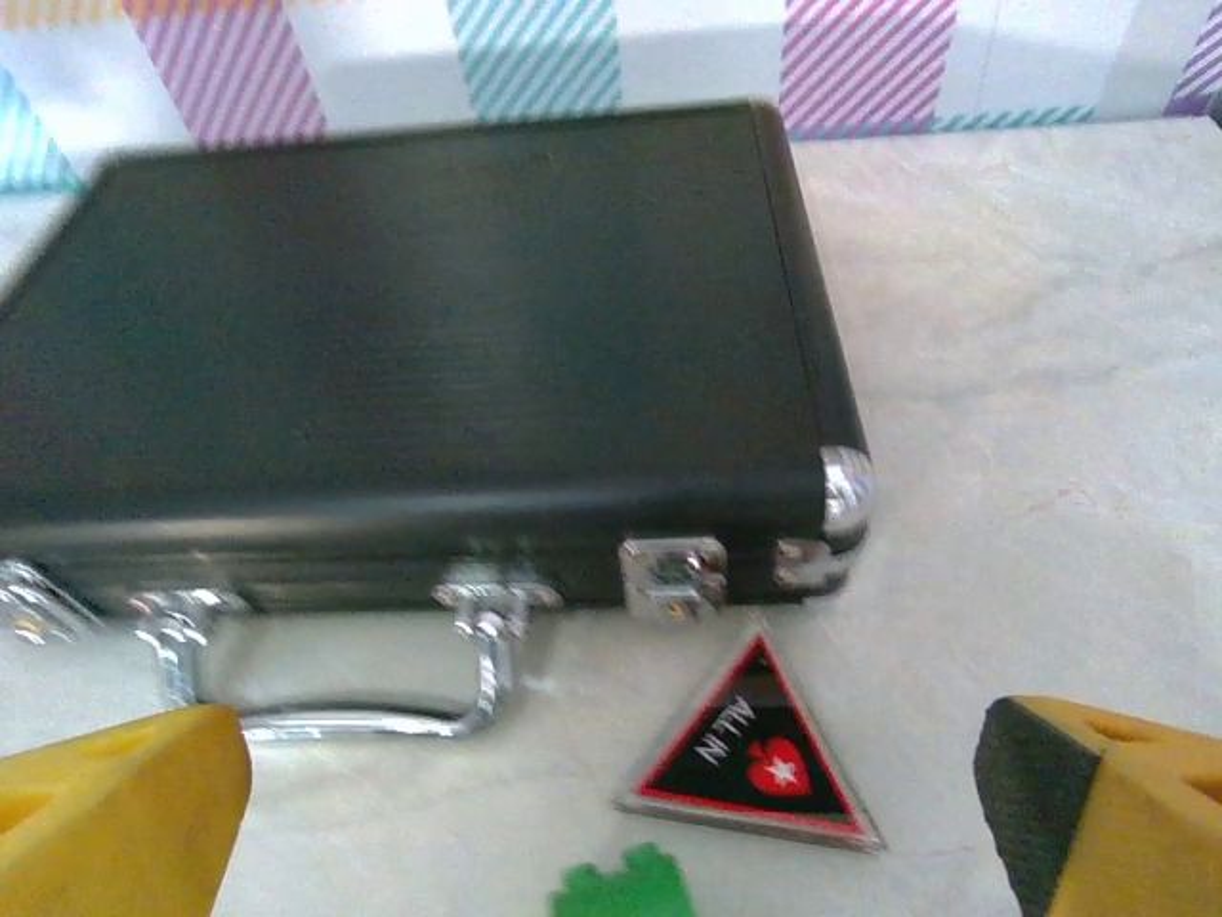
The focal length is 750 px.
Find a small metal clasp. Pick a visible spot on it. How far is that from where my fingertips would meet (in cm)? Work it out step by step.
Where the fingertips would meet: pixel (614, 744), depth ≈ 9.3 cm
Small metal clasp: pixel (673, 574), depth ≈ 20.3 cm
Ahead = object depth - fingertip depth = 20.3 - 9.3 = 11.0 cm
Right of the fingertips ≈ 1.8 cm
Down from the fingertips ≈ -0.5 cm
Total distance = sqrt(ahead^2 + right^2 + down^2) = sqrt(11.0^2 + 1.8^2 + (-0.5)^2) = 11.2 cm
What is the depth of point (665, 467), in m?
0.19
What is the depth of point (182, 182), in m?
0.30
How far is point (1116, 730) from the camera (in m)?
0.08
